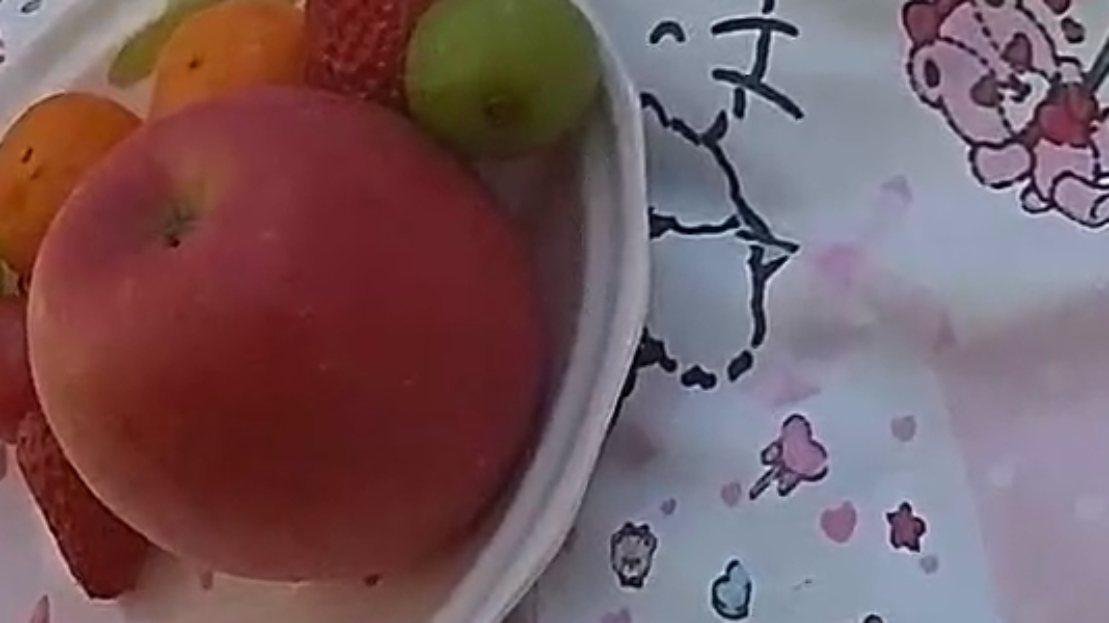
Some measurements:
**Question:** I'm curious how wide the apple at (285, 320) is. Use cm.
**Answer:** 8.1 cm.

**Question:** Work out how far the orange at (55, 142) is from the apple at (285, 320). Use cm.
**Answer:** 11.5 cm.

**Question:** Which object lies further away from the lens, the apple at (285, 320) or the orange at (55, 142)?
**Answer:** The orange.

